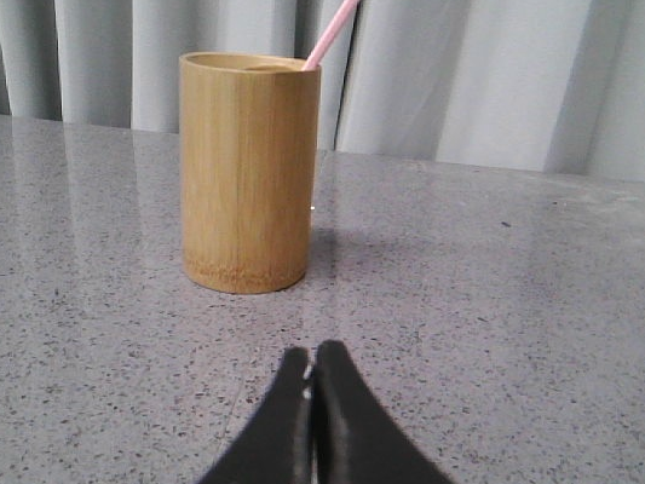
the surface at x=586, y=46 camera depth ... 24 inches
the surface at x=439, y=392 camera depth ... 11 inches
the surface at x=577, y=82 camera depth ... 25 inches
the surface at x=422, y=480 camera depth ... 3 inches
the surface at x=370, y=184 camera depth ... 23 inches
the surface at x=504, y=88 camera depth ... 26 inches
